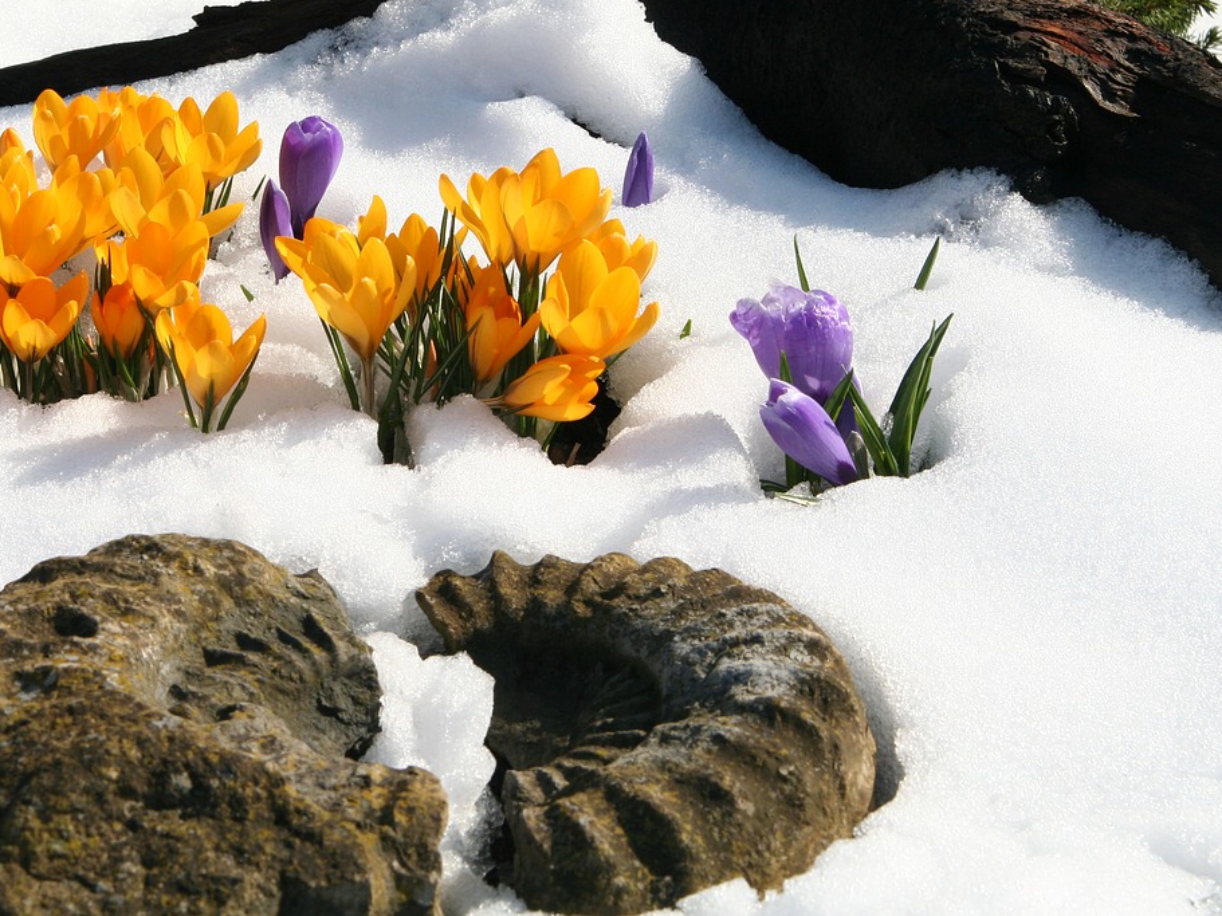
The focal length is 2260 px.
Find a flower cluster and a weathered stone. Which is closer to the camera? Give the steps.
Flower cluster: pixel (59, 219), depth ≈ 73.7 cm
Weathered stone: pixel (655, 730), depth ≈ 58.7 cm
Compare the depths: 58.7 < 73.7
Closer to the camera: weathered stone
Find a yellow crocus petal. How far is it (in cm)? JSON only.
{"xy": [594, 305], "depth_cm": 69.2}
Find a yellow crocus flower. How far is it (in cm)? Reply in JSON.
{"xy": [530, 211], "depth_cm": 72.4}
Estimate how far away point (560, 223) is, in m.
0.727
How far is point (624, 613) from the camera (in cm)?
62.8
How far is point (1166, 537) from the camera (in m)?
0.670
